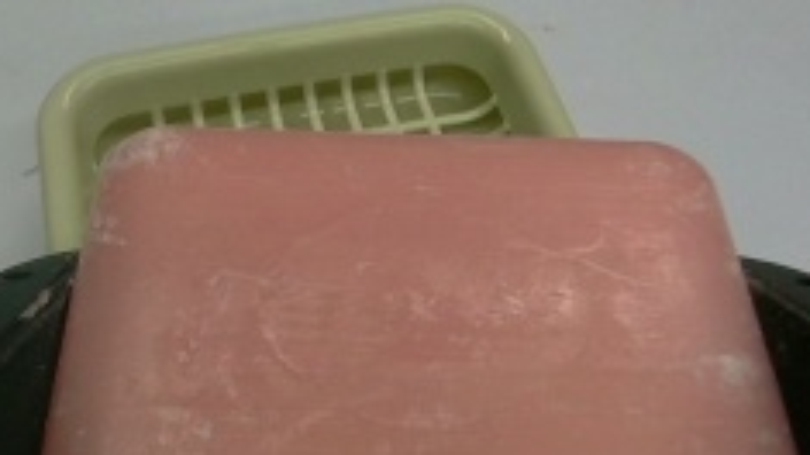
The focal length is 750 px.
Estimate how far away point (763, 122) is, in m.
0.221
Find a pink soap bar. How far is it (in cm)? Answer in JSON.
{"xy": [418, 394], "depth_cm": 7.2}
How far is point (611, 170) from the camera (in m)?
0.085
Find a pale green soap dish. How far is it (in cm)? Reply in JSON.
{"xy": [418, 70], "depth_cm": 19.7}
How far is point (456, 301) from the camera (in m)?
0.077
